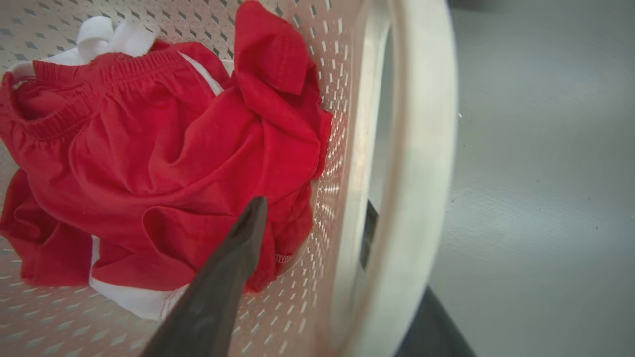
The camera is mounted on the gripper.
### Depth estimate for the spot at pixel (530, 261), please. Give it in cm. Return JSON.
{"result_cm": 19.8}

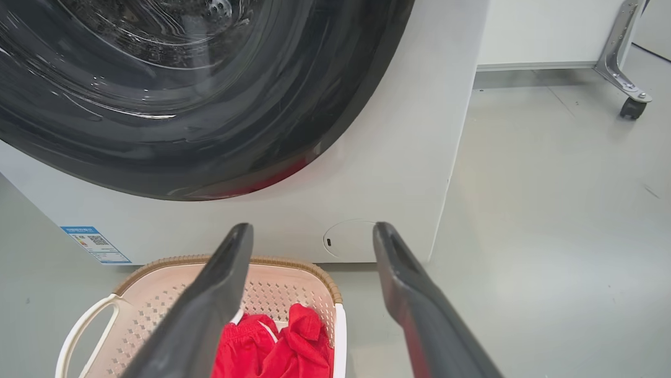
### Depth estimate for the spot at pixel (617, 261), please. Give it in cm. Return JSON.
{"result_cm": 48.4}

